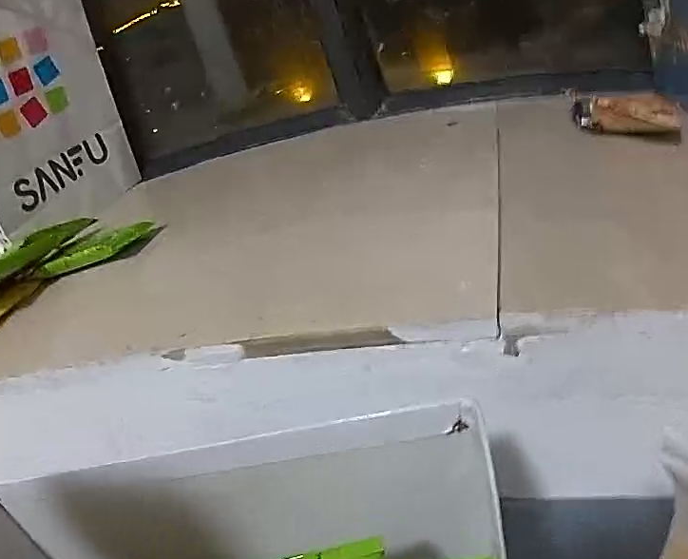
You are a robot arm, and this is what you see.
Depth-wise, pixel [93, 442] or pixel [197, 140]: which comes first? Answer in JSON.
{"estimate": "pixel [93, 442]"}
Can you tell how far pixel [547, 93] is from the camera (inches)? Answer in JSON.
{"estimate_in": 27.3}
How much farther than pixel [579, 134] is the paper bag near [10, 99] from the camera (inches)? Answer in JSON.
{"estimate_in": 5.9}
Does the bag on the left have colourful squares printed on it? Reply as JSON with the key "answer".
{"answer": "yes"}
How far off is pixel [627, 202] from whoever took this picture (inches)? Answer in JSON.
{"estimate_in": 14.3}
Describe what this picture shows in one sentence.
A beige windowsill by a dark window holds a white SANFU bag, some green leaves and a brown crumpled-looking item, with a white open container and bright green pieces below.
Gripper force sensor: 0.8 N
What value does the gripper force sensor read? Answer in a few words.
0.8 N
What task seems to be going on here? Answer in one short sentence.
The task isn't clear from this photo, as nothing is visibly being held or moved.
